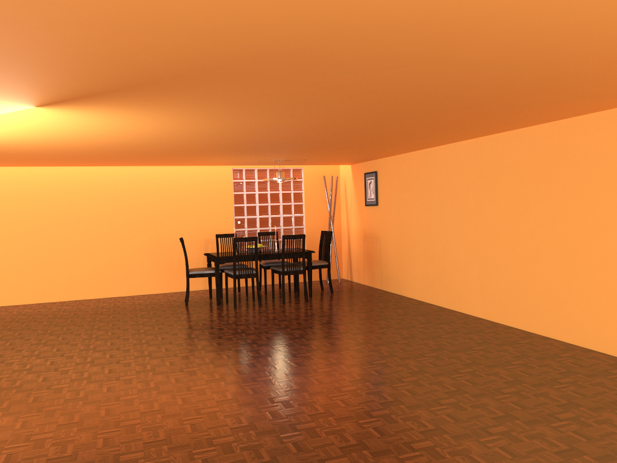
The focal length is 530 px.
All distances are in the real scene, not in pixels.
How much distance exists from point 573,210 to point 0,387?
4.21m

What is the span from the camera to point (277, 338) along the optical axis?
457cm

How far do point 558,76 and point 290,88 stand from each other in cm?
134

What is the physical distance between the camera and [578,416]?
8.90ft

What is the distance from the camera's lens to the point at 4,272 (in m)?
6.73

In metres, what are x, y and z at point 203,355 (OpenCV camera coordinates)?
(-0.81, 0.95, 4.12)

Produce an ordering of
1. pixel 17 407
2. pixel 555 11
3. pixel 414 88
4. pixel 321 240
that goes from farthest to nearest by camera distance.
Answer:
pixel 321 240
pixel 17 407
pixel 414 88
pixel 555 11

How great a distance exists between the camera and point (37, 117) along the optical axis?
10.8 ft

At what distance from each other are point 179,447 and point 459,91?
7.64ft

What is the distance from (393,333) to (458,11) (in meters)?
3.31

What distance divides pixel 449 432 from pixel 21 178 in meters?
6.23

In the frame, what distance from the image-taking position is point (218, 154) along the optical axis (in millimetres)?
5766

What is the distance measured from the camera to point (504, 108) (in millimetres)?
3497

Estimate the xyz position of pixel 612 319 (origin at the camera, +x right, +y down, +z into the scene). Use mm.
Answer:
(2126, 613, 3738)

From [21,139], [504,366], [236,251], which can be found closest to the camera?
[504,366]

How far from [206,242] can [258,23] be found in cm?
600

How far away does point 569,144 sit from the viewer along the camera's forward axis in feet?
13.2

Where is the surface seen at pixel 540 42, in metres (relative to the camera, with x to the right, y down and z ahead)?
(0.90, -0.73, 2.07)

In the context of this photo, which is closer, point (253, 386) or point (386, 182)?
point (253, 386)

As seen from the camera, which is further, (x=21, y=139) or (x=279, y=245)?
(x=279, y=245)

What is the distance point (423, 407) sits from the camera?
291cm

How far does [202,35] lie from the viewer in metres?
1.86
